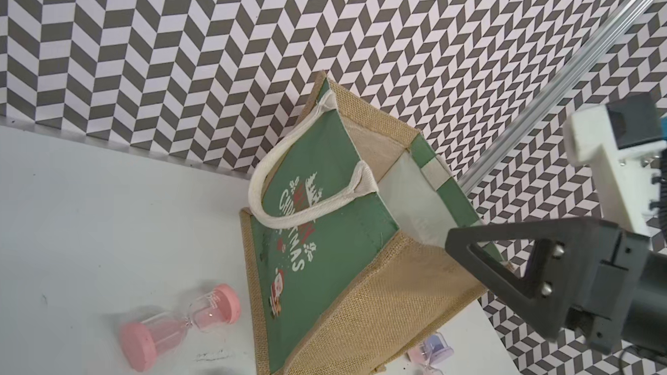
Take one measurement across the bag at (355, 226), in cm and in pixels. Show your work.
Real size: about 31.3 cm
Edges: (243, 238), (476, 214)
Size in pixels = sqrt((476 - 243)^2 + (238 - 214)^2) = 234 px
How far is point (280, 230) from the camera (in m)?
0.40
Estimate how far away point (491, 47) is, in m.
0.61
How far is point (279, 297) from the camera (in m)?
0.38
